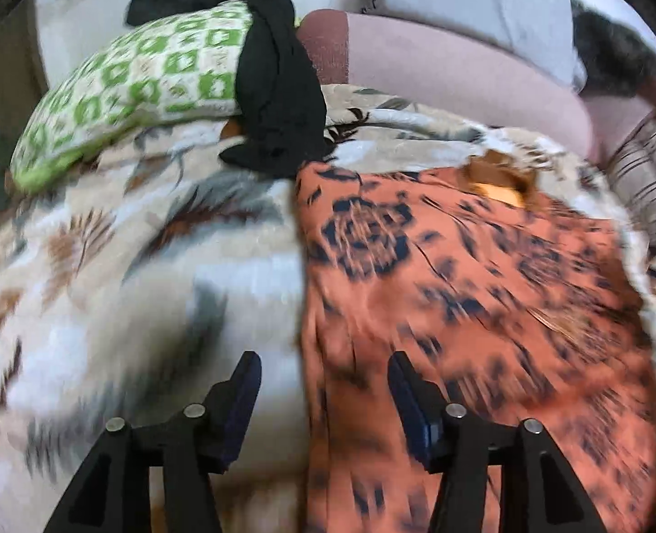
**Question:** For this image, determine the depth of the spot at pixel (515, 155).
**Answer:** From the viewpoint of this photo, the spot at pixel (515, 155) is 14.2 in away.

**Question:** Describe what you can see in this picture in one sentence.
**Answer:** An orange garment with dark flowers lies on a pale leaf-patterned blanket, with a green and white cushion, a dark cloth and other soft items behind it and two black grippers in front.

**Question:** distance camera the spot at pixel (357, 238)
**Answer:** Relative to the camera, the spot at pixel (357, 238) sits at a depth of 7.8 in.

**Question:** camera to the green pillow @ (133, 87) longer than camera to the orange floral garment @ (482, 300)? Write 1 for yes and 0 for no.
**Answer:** 1

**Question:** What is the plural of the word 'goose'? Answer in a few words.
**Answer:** Geese

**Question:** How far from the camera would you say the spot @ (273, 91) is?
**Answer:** The spot @ (273, 91) appears at a camera distance of 11.1 in.

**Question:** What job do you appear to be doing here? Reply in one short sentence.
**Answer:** I seem to be handling or folding an orange floral garment laid out on a blanket.

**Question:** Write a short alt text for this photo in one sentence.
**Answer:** Two black grippers reach toward an orange floral garment spread on a leaf-patterned blanket.

